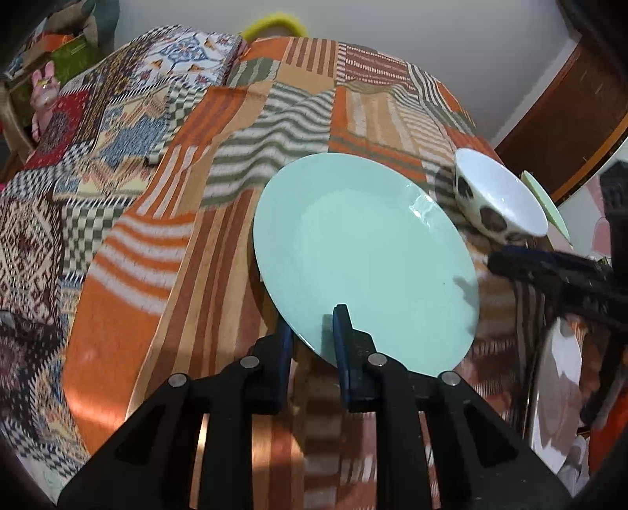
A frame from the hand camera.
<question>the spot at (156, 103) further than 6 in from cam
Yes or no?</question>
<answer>yes</answer>
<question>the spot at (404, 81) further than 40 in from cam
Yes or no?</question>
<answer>no</answer>
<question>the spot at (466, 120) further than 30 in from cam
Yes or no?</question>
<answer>no</answer>
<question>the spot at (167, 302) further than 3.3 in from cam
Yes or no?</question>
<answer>yes</answer>
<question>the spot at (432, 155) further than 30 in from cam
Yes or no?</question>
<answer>no</answer>
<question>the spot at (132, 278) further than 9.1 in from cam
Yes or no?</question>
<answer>no</answer>
